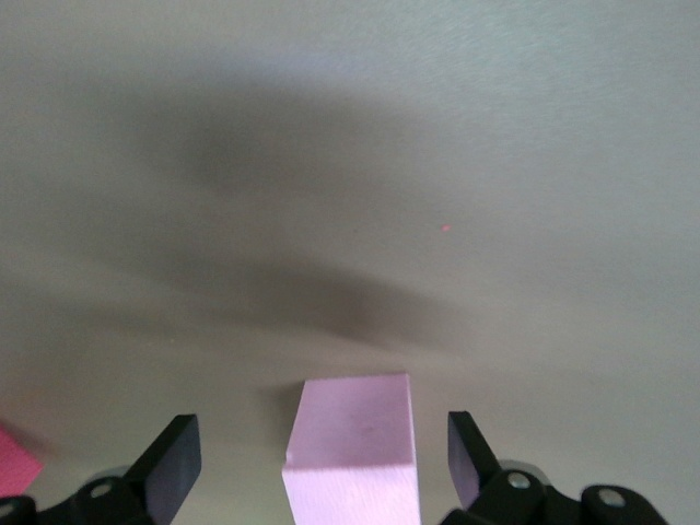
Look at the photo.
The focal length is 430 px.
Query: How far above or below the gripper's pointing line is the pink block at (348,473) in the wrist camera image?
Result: Down 28 mm.
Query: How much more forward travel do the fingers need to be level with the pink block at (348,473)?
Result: 8 mm.
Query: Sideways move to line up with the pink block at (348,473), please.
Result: Right 9 mm.
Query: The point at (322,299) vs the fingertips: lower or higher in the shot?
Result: Higher.
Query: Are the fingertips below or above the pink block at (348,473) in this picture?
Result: Above.
